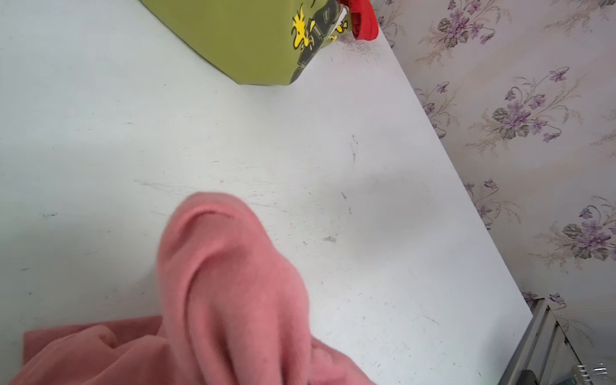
Tell me how much more distant the spot at (x=223, y=112) is than the spot at (x=70, y=222).
A. 11.9 cm
B. 18.9 cm
A
Tell me how much more distant the spot at (x=106, y=163) is than the spot at (x=107, y=284).
A. 5.0 cm
B. 2.8 cm
B
Tell me how much more distant the spot at (x=438, y=155) is than the spot at (x=34, y=162).
A. 87.4 cm
B. 42.0 cm
C. 181.9 cm
D. 378.5 cm
B
Measure how far the spot at (x=223, y=112) and the spot at (x=449, y=47) are from each other.
A. 57.9 cm
B. 26.7 cm
A
Range to the spot at (x=449, y=47)?
A. 118.6 cm
B. 38.2 cm
C. 208.8 cm
D. 67.3 cm
D
How far is the spot at (x=34, y=162) from the spot at (x=107, y=284)?
A. 5.8 cm
B. 12.6 cm
C. 4.0 cm
D. 8.6 cm
D
Not the pixel distance, the real one: how far is the spot at (x=106, y=163) from the spot at (x=70, y=222)?
A. 7.2 cm
B. 4.6 cm
C. 3.0 cm
D. 11.0 cm
B
